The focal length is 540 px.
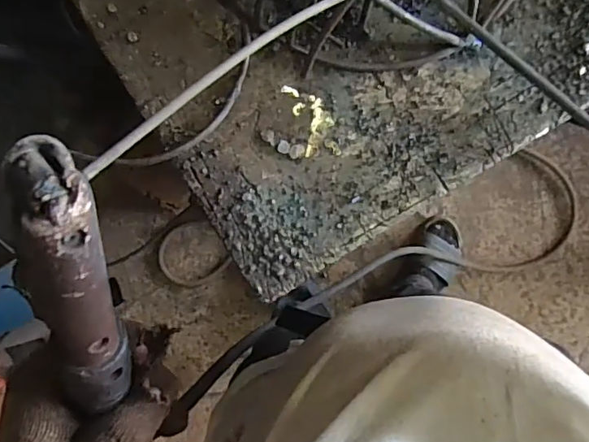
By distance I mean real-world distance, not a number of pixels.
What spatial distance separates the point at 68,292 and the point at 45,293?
1128mm

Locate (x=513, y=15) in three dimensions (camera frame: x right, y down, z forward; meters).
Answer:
(0.142, -0.135, 0.352)

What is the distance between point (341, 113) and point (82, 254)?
0.695 ft

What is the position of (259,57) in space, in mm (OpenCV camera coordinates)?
(-24, -109, 350)

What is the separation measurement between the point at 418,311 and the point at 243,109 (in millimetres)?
172

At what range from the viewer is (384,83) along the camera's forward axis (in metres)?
0.35

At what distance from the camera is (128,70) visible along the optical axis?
1.143ft

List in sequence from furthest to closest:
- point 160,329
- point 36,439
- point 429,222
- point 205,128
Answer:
point 429,222, point 205,128, point 160,329, point 36,439

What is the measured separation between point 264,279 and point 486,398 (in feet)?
0.49

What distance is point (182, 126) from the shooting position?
0.35m

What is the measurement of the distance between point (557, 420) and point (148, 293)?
113.9 centimetres

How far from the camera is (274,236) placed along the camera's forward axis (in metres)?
0.35

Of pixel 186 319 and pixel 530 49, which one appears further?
pixel 186 319

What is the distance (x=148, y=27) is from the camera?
0.35 meters

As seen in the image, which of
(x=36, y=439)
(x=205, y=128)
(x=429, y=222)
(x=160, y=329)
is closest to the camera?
(x=36, y=439)

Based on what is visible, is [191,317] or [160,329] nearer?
[160,329]

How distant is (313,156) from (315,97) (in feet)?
0.13

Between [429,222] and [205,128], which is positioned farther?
[429,222]

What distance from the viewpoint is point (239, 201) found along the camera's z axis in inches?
13.96

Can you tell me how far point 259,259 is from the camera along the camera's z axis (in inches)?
13.94

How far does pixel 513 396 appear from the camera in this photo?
26.7 centimetres

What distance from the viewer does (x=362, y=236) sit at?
356 millimetres

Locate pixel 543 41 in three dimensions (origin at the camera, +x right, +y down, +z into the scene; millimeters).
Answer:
(160, -118, 352)
